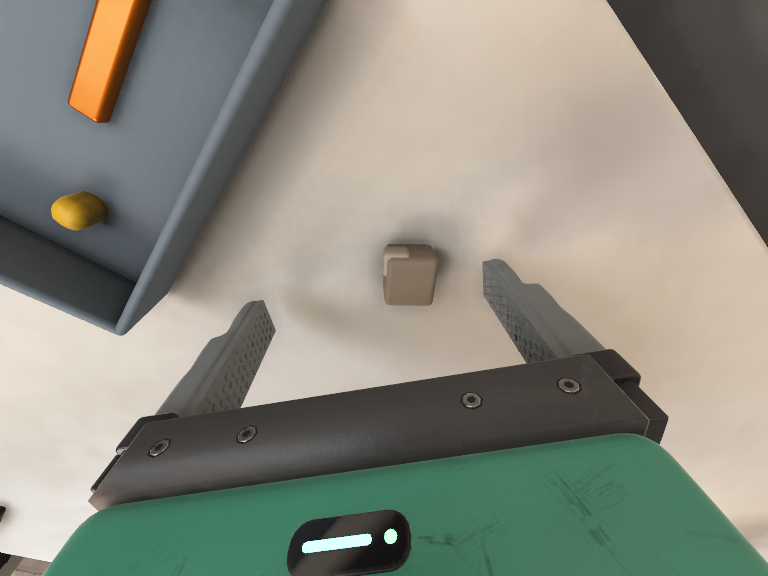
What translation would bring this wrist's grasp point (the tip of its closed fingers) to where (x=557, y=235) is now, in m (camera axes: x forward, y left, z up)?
(0.012, -0.101, 0.034)

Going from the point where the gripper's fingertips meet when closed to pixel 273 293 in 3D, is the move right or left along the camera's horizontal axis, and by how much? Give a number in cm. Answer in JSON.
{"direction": "left", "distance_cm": 5.9}

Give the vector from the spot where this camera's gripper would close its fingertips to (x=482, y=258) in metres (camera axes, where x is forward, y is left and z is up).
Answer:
(0.016, -0.061, 0.021)

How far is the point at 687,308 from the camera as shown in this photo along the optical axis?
207 millimetres

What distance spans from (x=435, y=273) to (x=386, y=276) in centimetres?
2.5

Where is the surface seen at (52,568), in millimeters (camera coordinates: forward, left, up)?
(53, 55, -47)

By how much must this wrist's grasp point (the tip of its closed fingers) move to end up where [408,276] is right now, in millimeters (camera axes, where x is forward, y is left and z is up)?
(-6, -17, 11)

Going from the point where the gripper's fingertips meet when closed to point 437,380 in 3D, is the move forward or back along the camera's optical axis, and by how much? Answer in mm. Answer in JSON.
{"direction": "back", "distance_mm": 89}

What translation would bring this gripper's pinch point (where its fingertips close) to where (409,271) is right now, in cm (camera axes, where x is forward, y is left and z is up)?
(-0.7, -1.8, 1.3)

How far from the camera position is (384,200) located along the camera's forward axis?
162 mm

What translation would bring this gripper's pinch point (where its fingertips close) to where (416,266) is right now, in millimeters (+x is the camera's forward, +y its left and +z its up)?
(-8, -21, 15)

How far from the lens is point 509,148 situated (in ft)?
0.501

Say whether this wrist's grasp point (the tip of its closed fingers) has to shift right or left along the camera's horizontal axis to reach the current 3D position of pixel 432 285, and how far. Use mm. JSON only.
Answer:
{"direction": "right", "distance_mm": 30}

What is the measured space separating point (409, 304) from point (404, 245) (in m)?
0.031

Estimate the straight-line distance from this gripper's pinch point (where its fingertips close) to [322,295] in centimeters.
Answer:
3.9

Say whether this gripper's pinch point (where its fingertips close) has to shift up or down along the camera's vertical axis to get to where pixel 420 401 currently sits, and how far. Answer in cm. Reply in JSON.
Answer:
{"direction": "down", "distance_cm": 2.1}

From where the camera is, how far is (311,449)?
65mm

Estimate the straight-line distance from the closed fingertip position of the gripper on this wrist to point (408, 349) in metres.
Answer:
0.063

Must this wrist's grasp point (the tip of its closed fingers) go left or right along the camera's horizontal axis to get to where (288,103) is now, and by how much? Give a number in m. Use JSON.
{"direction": "left", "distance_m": 0.036}

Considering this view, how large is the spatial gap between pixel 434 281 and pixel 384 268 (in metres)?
0.026
